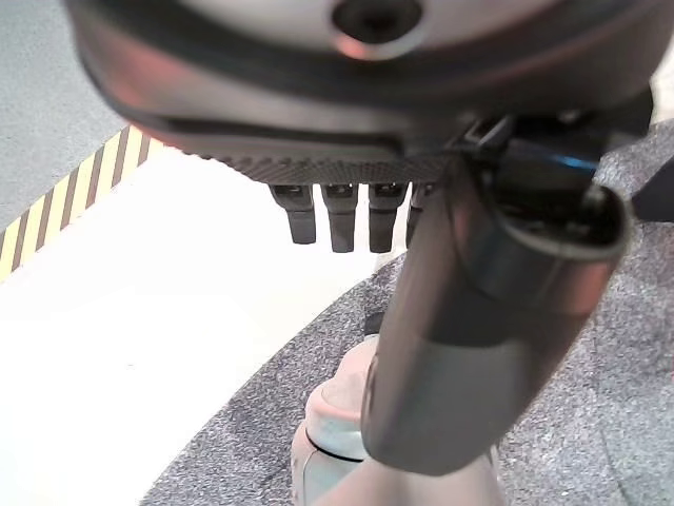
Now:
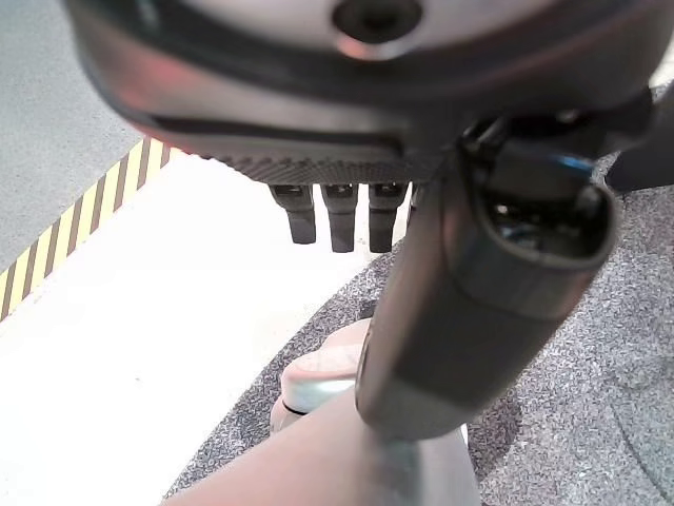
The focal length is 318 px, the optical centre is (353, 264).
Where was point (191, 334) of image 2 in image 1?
[189, 325]
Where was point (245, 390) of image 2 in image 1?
[242, 386]
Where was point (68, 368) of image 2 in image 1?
[60, 348]
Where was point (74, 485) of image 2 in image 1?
[63, 465]
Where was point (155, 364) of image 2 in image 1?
[150, 352]
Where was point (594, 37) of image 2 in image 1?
on the gripper
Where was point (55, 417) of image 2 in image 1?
[44, 397]
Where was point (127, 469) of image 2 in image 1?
[118, 454]
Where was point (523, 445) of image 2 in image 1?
[512, 461]
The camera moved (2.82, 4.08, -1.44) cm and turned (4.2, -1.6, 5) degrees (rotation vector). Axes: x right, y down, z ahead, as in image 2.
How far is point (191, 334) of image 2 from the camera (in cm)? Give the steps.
Same point in image 1: (189, 325)
Lens distortion: small
Without the rotation = (189, 325) rotated by (-4.2, 1.6, -5) degrees = (204, 362)
Parallax in y = 362 - 334 = 28 px
Pixels from centre = 362 - 264 = 98 px
Depth = (focal length × move down - pixels from centre × move ahead) / parallax = (318 × 4.08 - 98 × (-1.44)) / 28 = (1297.44 - (-141.12)) / 28 = 1438.56 / 28 = 51.4 cm
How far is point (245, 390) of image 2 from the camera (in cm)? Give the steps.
Same point in image 1: (242, 386)
Lens distortion: small
Without the rotation = (242, 386) rotated by (-4.2, 1.6, -5) degrees = (261, 421)
Parallax in y = 421 - 390 = 31 px
Pixels from centre = 421 - 264 = 157 px
Depth = (focal length × move down - pixels from centre × move ahead) / parallax = (318 × 4.08 - 157 × (-1.44)) / 31 = (1297.44 - (-226.08)) / 31 = 1523.52 / 31 = 49.1 cm
